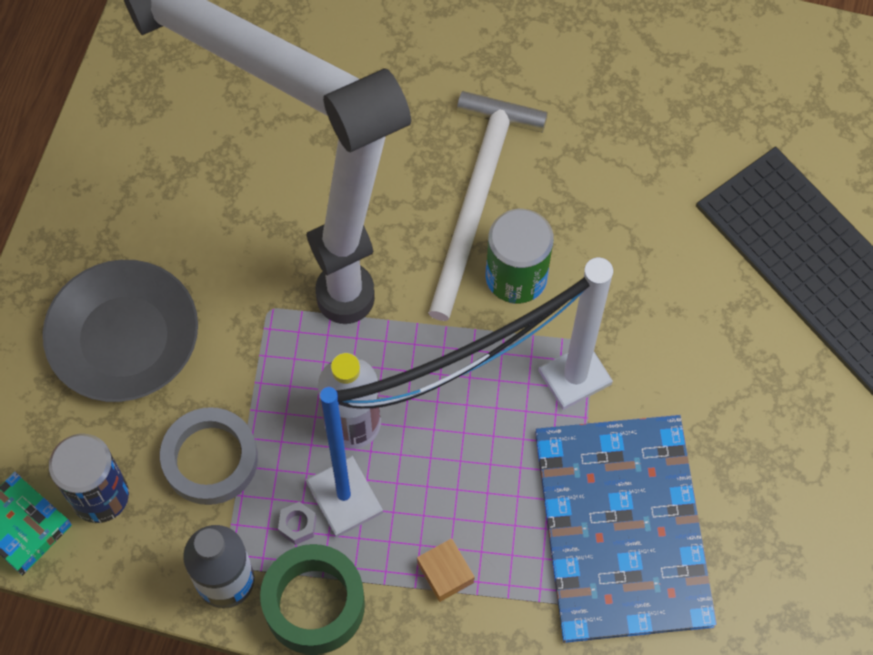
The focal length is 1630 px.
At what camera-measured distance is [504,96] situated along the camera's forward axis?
2.056m

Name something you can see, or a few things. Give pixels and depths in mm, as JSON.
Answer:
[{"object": "hammer", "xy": [478, 186], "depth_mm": 1976}, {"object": "block", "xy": [446, 569], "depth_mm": 1783}]

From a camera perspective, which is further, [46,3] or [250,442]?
[46,3]

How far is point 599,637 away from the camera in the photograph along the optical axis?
70.06 inches

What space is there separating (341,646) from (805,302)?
67.5cm

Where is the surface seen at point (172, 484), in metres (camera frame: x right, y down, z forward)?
(-0.295, 0.175, 1.823)

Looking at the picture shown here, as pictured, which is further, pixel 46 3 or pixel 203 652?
pixel 46 3

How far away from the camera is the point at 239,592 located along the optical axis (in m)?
1.759

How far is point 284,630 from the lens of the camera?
1734mm

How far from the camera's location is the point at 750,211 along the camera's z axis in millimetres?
1974

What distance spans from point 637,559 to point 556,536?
92 mm

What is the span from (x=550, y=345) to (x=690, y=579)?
12.58 inches

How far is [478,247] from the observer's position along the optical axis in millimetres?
1972

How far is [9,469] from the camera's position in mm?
1857

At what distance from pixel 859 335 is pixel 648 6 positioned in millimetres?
518

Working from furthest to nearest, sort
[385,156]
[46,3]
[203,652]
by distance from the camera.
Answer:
[46,3] → [203,652] → [385,156]

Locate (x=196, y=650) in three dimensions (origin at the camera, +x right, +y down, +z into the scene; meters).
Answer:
(-0.389, 0.525, 2.650)

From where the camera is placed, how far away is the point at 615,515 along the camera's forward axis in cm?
182.0
